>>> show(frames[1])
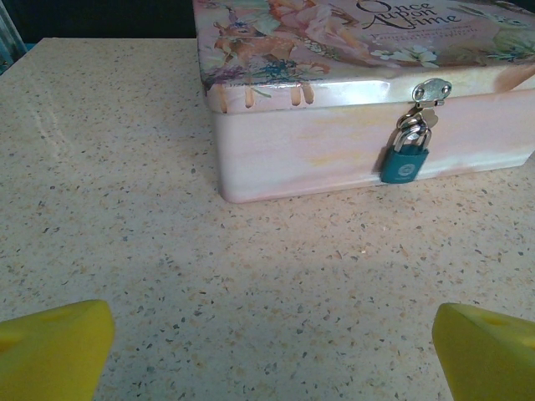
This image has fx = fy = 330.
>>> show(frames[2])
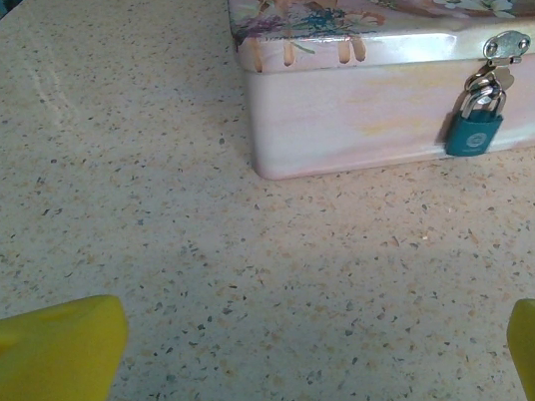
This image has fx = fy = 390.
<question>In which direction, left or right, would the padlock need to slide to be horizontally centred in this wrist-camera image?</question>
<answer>left</answer>
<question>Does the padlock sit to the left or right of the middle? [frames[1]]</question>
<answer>right</answer>
